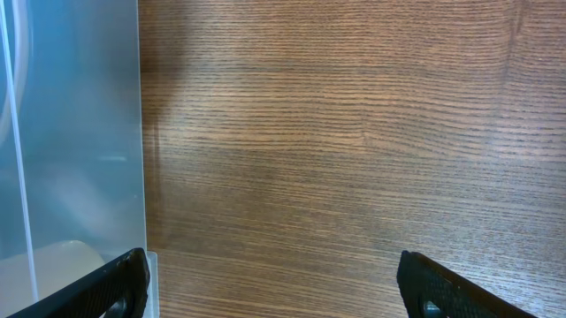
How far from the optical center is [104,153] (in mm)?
216

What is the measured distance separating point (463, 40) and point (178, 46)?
17.7cm

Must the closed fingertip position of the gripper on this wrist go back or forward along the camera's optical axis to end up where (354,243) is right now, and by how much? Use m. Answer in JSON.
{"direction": "forward", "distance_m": 0.100}

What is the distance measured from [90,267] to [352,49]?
26.5 cm

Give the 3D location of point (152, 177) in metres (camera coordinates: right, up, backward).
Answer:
(-0.095, -0.014, -0.213)

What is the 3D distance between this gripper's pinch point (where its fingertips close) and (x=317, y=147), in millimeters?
105

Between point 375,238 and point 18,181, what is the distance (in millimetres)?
286

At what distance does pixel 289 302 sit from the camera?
211 mm

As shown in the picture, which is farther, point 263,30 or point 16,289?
point 16,289

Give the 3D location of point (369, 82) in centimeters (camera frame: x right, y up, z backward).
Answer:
(5.5, 4.6, -17.6)

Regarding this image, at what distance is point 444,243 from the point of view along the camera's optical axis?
185mm

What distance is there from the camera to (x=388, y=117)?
17.8 cm

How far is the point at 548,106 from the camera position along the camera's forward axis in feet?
0.531

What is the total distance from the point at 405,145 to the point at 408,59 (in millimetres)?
52

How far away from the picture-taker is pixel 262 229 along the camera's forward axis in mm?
205

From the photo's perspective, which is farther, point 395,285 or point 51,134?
point 51,134

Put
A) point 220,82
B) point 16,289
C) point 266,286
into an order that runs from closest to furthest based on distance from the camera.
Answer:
1. point 220,82
2. point 266,286
3. point 16,289

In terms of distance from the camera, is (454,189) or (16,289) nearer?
(454,189)

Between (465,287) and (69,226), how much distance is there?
0.276 metres

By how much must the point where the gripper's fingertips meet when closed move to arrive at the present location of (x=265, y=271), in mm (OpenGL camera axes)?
(-11, -49, -116)

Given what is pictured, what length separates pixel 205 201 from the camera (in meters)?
0.209

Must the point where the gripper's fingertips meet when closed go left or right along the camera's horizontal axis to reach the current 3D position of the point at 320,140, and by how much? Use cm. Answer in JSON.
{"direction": "right", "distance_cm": 2.6}

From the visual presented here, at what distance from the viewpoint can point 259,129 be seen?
0.633ft

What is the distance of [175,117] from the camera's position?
20.2 centimetres

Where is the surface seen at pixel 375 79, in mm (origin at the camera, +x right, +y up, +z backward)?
(58, 48, -175)

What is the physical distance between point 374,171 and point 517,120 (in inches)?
3.38

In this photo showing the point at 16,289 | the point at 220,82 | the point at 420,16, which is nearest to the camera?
the point at 420,16
